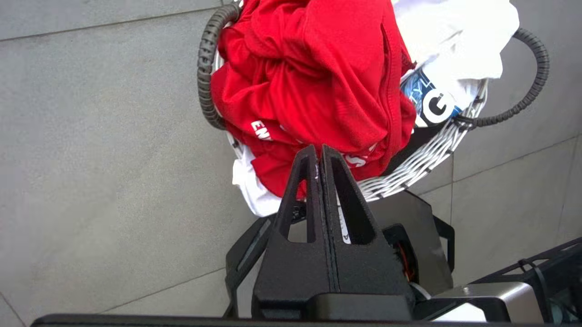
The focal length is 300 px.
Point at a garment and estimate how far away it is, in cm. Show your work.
Location: (306, 82)
Opposite edges: (214, 102), (398, 88)
Size in pixels = √((398 - 214)² + (102 - 88)²) = 185 px
Actual size ≈ 16.9 cm
Depth = focal length · actual size / size in pixels = 300 · 16.9 / 185 = 27.4 cm
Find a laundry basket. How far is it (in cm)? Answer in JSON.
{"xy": [378, 187], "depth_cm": 43.6}
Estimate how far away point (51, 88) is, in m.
0.529
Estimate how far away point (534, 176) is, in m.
1.054
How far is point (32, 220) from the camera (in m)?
0.589
